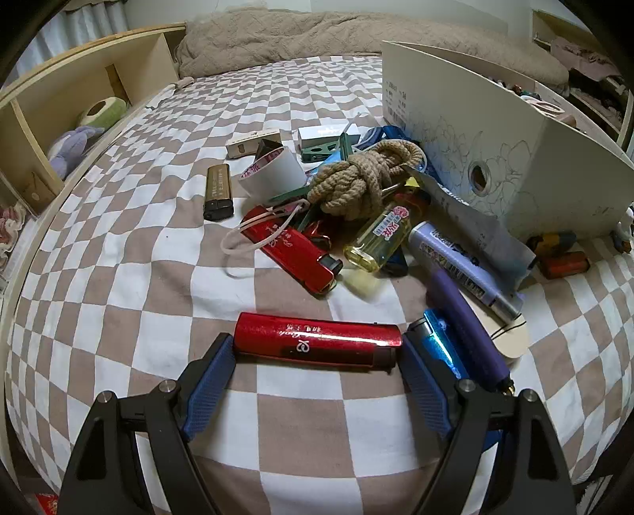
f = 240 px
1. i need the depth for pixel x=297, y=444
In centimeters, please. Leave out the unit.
8.6
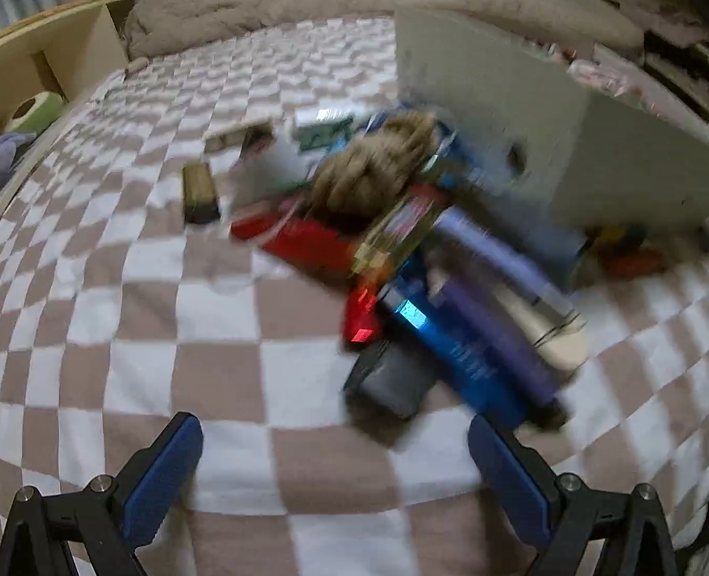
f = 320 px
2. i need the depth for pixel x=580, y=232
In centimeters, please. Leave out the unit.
16.5
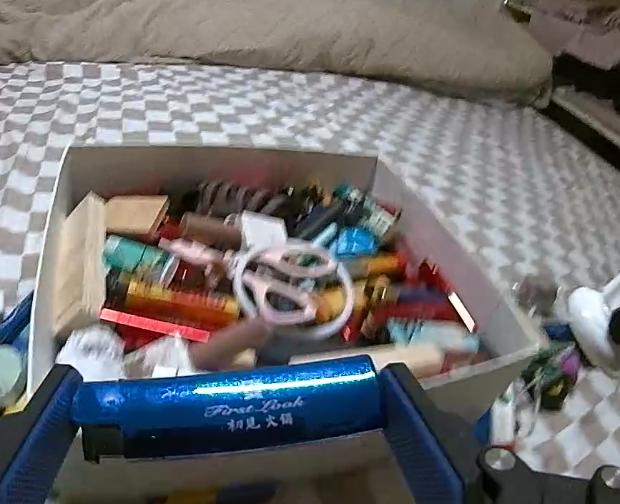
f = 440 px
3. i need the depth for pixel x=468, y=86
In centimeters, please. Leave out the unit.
116.7
